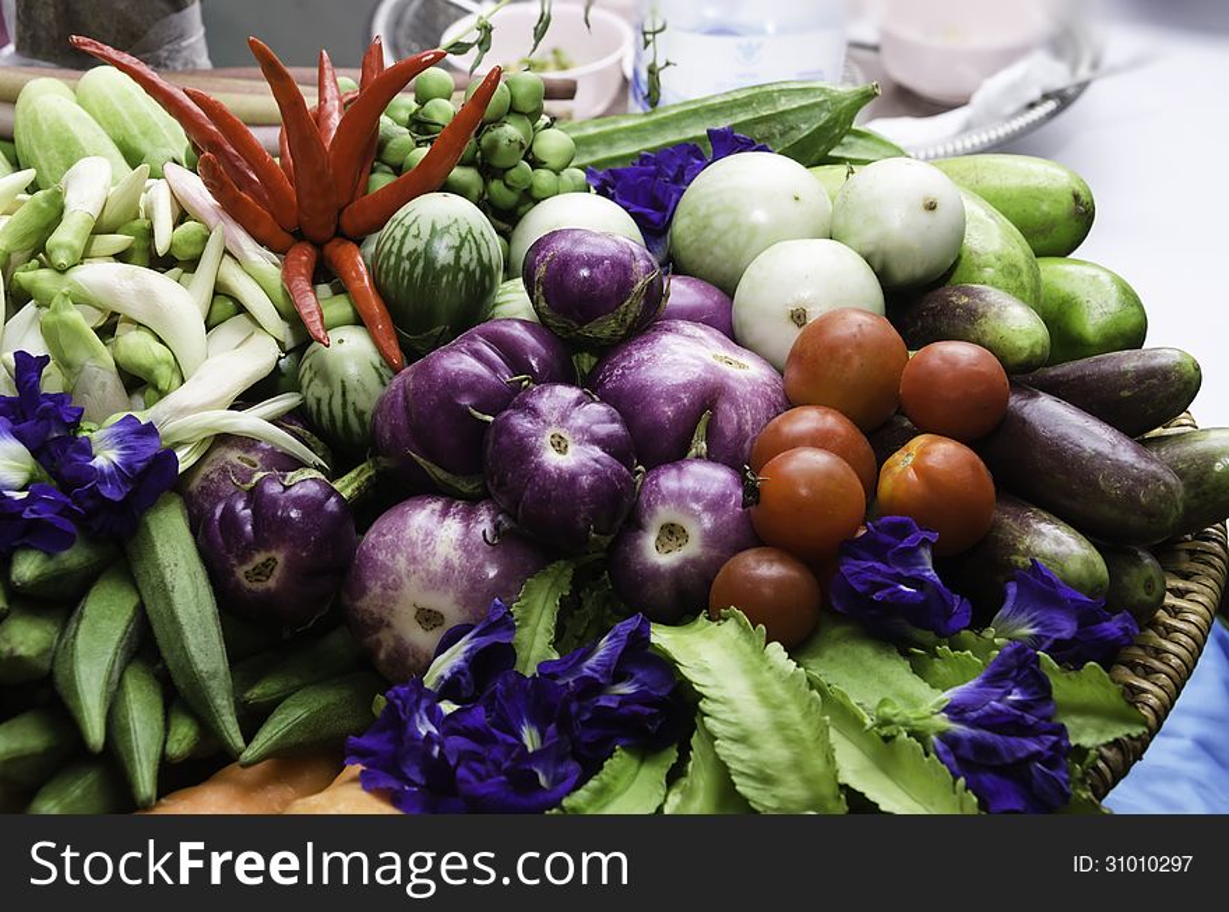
The orange cherry tomato at (939,490) measures 4.0 centimeters across.
The true width of the red chili pepper at (302,148) is 1.3 centimeters.
Measured from the camera, the orange cherry tomato at (939,490) is 61.4 centimeters away.
The distance from the camera to the round purple eggplant at (432,577) is 63.1 centimeters.
